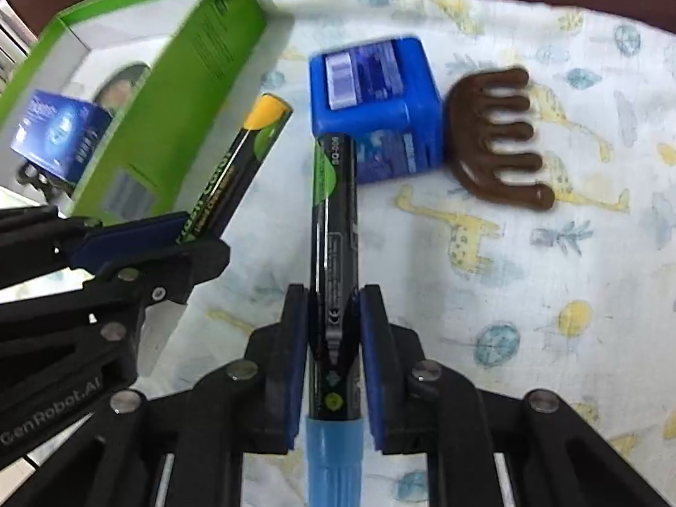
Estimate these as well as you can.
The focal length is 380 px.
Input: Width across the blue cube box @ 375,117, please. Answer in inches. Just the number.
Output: 2.2
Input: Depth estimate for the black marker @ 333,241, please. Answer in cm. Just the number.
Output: 12.7
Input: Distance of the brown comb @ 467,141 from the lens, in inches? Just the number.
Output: 7.3
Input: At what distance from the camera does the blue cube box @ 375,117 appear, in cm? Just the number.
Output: 15.7
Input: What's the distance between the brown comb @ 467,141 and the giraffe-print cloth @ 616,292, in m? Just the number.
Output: 0.108
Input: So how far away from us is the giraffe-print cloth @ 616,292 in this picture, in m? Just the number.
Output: 0.143
